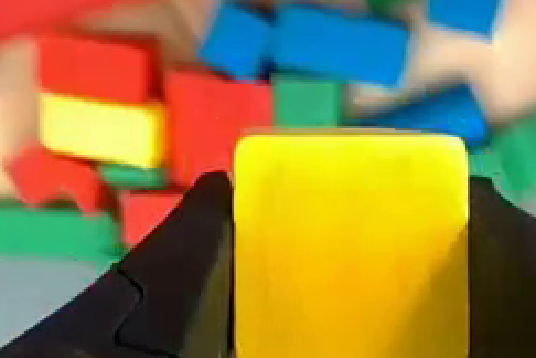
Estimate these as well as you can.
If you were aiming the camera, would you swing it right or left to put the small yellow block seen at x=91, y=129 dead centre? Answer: left
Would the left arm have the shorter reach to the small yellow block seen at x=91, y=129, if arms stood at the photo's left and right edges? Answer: yes
